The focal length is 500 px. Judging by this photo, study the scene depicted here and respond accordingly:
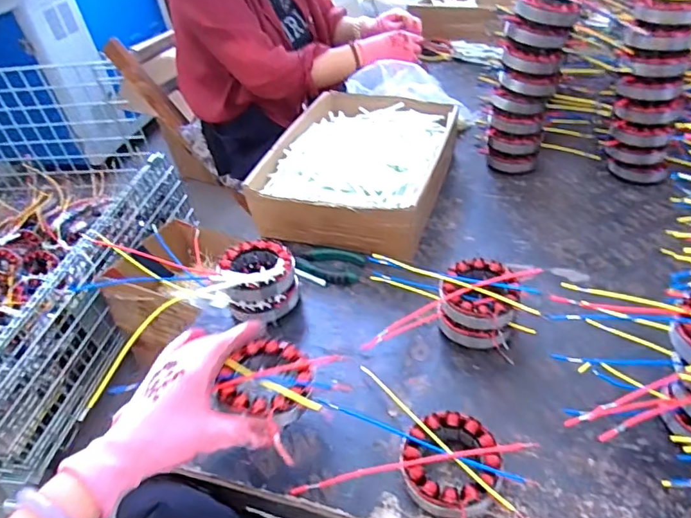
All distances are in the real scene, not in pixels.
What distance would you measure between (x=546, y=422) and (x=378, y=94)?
0.612 m

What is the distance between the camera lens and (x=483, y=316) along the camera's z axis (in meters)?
0.507

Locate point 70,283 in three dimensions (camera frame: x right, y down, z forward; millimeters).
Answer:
(-572, 49, 1083)

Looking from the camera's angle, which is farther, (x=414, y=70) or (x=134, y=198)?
(x=134, y=198)

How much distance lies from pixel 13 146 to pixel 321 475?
140.2 cm

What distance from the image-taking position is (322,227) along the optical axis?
67.0 centimetres

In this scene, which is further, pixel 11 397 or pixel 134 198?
pixel 134 198

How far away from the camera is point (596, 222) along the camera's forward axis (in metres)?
0.684

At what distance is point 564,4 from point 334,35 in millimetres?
681

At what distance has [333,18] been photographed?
47.14 inches

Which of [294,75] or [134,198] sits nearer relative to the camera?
[294,75]

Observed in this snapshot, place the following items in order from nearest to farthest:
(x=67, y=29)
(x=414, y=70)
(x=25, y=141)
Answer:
1. (x=414, y=70)
2. (x=25, y=141)
3. (x=67, y=29)

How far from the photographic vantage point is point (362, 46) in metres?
0.963

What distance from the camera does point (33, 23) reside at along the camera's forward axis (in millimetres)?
1591

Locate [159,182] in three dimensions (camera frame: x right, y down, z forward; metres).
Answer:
(-0.489, -0.203, 1.351)

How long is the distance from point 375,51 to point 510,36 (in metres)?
0.346

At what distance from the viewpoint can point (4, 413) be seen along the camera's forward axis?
94.7 cm

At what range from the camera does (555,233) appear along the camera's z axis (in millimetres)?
676

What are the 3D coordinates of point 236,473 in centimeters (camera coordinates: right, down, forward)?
(-10.0, 20.1, 47.8)

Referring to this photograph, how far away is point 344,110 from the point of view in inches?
33.61

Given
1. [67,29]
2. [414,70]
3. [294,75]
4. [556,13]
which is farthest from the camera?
[67,29]

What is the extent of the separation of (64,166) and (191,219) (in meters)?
0.367

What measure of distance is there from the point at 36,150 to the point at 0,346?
0.695 metres
